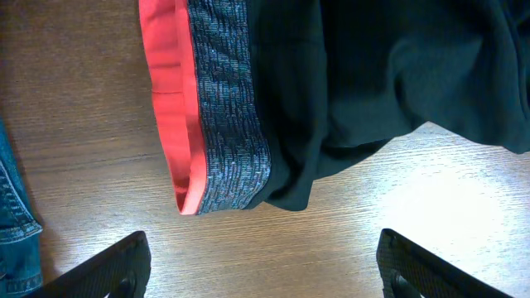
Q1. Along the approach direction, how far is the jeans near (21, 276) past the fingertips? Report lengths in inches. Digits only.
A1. 3.2

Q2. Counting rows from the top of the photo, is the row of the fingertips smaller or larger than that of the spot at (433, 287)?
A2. smaller

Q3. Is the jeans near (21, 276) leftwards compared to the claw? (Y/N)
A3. Y

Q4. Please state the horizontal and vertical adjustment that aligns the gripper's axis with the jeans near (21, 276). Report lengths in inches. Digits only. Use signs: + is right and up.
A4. -8.0, -4.8

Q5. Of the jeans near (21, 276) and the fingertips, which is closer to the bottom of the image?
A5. the jeans near (21, 276)

